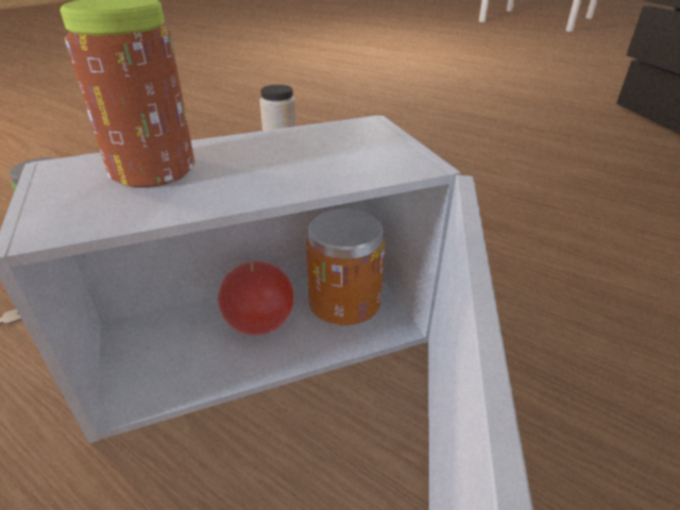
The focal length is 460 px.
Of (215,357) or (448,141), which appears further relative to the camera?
(448,141)

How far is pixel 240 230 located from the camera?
0.523 m

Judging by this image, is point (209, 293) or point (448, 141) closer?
point (209, 293)

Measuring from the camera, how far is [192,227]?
0.333m

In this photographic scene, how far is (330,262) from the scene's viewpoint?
46.7cm

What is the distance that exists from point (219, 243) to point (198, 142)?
0.122 metres

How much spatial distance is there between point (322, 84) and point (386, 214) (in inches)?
35.30

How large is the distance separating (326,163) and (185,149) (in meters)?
0.119

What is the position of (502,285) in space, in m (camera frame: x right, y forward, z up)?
(0.207, 0.594, -0.039)

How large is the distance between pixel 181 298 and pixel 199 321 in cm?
4.1

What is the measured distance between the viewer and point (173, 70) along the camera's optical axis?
0.343 meters

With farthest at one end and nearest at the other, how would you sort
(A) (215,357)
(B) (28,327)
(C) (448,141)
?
1. (C) (448,141)
2. (A) (215,357)
3. (B) (28,327)

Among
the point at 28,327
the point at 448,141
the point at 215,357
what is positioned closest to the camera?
the point at 28,327

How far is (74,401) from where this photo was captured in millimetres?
379

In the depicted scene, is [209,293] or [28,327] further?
[209,293]

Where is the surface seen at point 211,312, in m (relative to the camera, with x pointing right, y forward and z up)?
(-0.149, 0.537, -0.067)

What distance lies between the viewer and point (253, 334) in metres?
0.485

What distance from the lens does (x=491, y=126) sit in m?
1.047

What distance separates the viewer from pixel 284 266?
1.885 ft

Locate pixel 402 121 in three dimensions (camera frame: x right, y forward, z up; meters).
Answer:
(0.143, 1.073, 0.308)

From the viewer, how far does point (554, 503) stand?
1.223 ft

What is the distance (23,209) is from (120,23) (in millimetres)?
155

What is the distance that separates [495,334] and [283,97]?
2.344 feet
